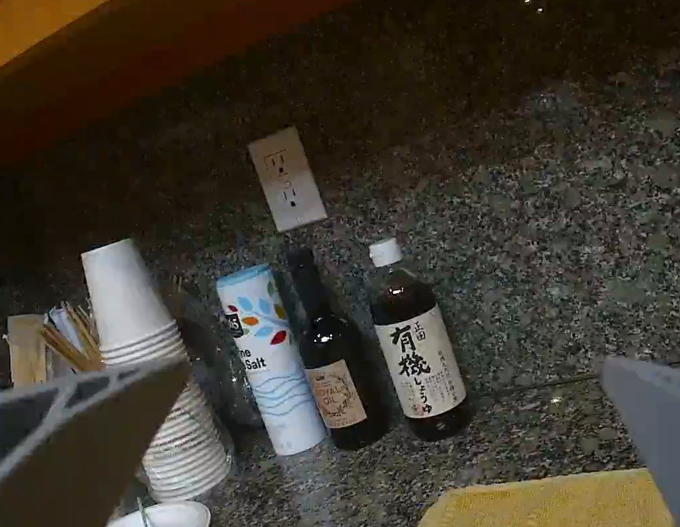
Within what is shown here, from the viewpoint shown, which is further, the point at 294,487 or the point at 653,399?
the point at 294,487

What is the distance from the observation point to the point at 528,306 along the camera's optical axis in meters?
0.660

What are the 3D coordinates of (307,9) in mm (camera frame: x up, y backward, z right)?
(258, -635, -36)

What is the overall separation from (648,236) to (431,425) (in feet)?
0.927

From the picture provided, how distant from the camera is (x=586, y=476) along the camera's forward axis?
480mm

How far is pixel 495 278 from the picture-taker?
2.187 feet

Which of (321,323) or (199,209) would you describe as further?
(199,209)

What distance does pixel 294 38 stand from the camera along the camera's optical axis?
0.688 meters

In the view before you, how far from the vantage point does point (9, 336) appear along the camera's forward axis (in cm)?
87.7

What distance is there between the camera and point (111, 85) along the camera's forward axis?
0.691 m

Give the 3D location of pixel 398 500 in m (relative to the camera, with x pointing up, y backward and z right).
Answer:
(-0.208, -0.563, 0.050)

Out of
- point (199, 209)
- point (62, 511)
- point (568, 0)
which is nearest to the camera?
point (62, 511)

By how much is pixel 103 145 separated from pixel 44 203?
0.152 m

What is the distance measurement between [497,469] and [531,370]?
0.155m

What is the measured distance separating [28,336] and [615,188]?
0.767 m

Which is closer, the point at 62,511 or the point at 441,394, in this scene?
the point at 62,511

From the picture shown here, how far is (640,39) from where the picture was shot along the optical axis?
21.43 inches

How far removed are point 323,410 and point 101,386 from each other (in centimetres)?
61.9

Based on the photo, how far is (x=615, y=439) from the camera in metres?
0.529

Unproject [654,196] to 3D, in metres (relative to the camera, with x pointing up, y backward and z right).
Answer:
(0.059, -0.578, 0.298)

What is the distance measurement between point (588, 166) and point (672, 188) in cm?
8.1

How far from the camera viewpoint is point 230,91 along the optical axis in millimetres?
739

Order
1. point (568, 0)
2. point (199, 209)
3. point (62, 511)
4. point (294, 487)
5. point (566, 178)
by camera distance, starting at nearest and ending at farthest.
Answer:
point (62, 511) → point (568, 0) → point (566, 178) → point (294, 487) → point (199, 209)
